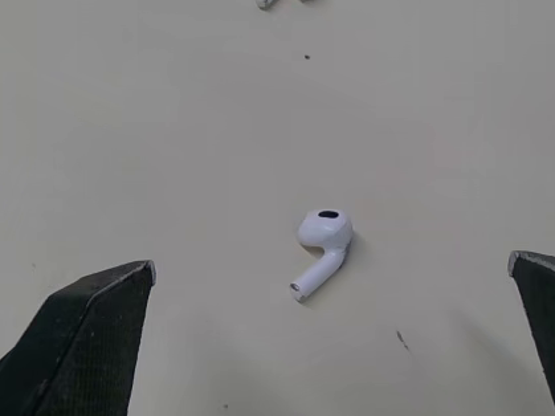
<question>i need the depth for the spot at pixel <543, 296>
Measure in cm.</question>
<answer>9.0 centimetres.</answer>
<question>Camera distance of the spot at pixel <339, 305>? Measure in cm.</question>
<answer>15.4 centimetres.</answer>
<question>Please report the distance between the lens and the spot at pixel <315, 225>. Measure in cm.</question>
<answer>16.0 centimetres.</answer>
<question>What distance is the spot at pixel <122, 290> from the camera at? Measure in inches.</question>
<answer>3.4 inches.</answer>
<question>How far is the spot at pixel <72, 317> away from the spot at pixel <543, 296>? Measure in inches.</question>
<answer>3.1 inches.</answer>
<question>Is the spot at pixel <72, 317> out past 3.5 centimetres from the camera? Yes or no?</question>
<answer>Yes.</answer>
